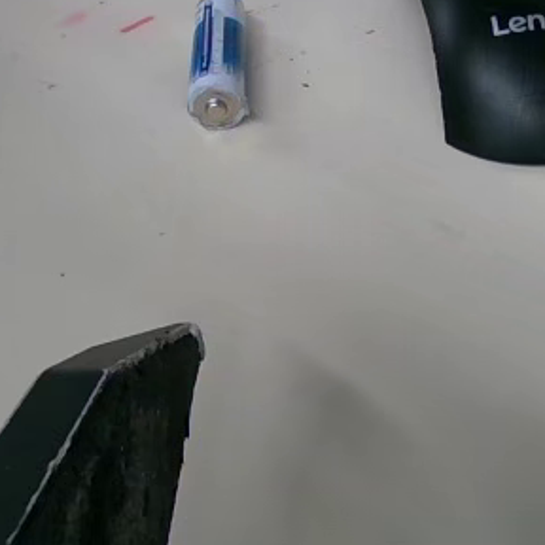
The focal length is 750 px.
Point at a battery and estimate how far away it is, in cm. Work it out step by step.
Pixel: (220, 55)
Endpoints: (190, 59), (245, 59)
Size in pixels = 245 − 190 = 55 px
Real size ≈ 1.3 cm
Distance = focal length × real size / size in pixels = 750 × 1.3 / 55 = 17.7 cm
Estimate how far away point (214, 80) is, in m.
0.18
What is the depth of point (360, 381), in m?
0.14
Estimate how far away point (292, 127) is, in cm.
19.2
